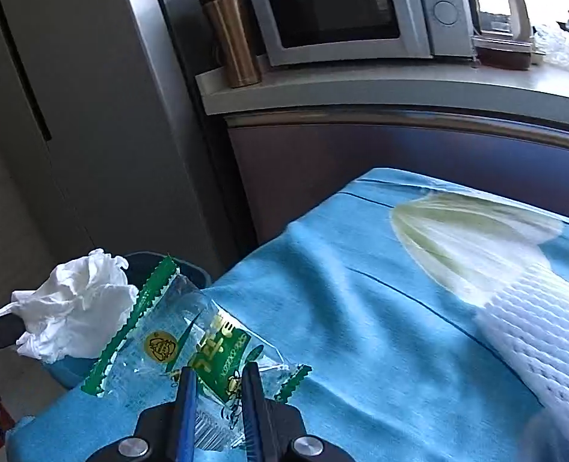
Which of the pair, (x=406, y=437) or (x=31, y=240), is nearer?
(x=406, y=437)

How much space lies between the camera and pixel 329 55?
71.0 centimetres

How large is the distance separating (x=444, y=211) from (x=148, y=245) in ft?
2.465

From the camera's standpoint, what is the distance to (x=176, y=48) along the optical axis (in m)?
0.630

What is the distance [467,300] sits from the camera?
0.225 metres

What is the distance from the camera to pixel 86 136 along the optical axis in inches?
30.35

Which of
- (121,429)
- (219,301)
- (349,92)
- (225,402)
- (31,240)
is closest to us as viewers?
(225,402)

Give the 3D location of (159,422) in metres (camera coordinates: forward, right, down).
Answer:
(0.078, -0.029, 0.046)

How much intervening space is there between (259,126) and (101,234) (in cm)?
60.7

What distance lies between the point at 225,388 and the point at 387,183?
309 millimetres

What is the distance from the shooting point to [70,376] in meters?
0.270

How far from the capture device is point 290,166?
0.684 meters

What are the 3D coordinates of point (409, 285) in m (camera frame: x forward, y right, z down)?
(0.247, 0.088, 0.035)

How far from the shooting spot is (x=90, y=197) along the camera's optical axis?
2.968 feet

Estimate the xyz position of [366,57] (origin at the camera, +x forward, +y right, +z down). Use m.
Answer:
(0.670, 0.172, -0.346)

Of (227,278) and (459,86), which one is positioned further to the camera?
(459,86)

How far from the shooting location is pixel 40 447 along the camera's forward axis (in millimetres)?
165

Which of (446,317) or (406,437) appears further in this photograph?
(446,317)

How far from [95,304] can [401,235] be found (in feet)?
0.777

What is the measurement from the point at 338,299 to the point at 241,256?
2.084 feet

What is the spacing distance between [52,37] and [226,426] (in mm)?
877

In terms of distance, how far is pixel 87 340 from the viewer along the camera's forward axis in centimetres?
16.7

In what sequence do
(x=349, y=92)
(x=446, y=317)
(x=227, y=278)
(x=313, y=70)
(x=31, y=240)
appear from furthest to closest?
(x=31, y=240)
(x=313, y=70)
(x=349, y=92)
(x=227, y=278)
(x=446, y=317)
